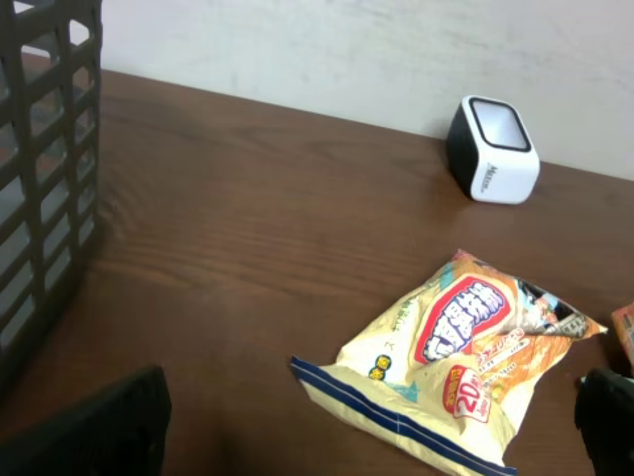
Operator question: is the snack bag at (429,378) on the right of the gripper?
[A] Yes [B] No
A
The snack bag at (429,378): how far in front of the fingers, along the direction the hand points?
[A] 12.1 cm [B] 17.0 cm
A
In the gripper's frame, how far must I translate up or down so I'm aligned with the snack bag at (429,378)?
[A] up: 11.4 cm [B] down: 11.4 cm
B
